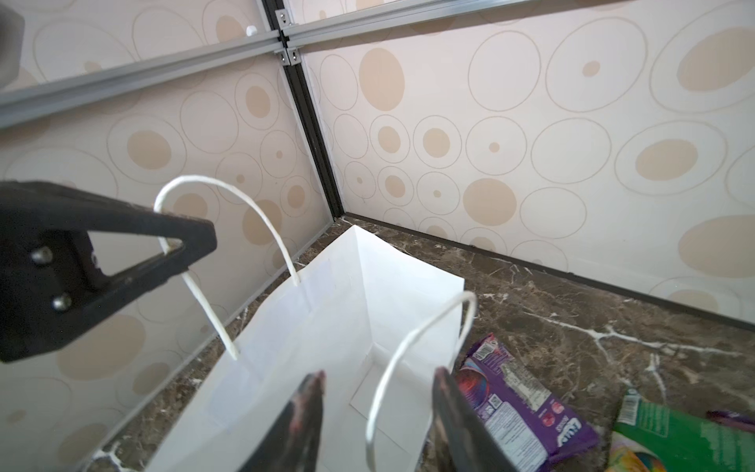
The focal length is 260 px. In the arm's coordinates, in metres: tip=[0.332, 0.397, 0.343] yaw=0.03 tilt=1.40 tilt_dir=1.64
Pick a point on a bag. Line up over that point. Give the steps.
Bag: pixel (334, 323)
Where the gripper would land: below the picture
Error right in the picture ≈ -0.068 m
Error up in the picture ≈ 0.125 m
Picture right, in the arm's axes = (cos(yaw), sin(yaw)) = (cos(0.03), sin(0.03)) = (1.000, 0.030)
Picture up, in the arm's axes = (-sin(yaw), cos(yaw)) = (-0.030, 1.000)
Move = error right * picture right + error up * picture up = -0.068 * (1.000, 0.030) + 0.125 * (-0.030, 1.000) = (-0.072, 0.123) m
Goal = tip + move = (0.332, 0.397) + (-0.072, 0.123) = (0.260, 0.520) m
Length of the move = sqrt((-0.072)^2 + 0.123^2) = 0.143 m
Lined up before the move (within 0.02 m)? 0.143 >= 0.02, so no
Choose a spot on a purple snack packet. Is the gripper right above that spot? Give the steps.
Purple snack packet: pixel (536, 428)
Where the gripper would land: below the picture
Error right in the picture ≈ 0.139 m
Error up in the picture ≈ 0.074 m
Picture right, in the arm's axes = (cos(yaw), sin(yaw)) = (cos(0.03), sin(0.03)) = (1.000, 0.030)
Picture up, in the arm's axes = (-sin(yaw), cos(yaw)) = (-0.030, 1.000)
Move = error right * picture right + error up * picture up = 0.139 * (1.000, 0.030) + 0.074 * (-0.030, 1.000) = (0.137, 0.078) m
Goal = tip + move = (0.332, 0.397) + (0.137, 0.078) = (0.469, 0.475) m
Length of the move = sqrt(0.137^2 + 0.078^2) = 0.158 m
Lined up (within 0.02 m)? 0.158 >= 0.02, so no
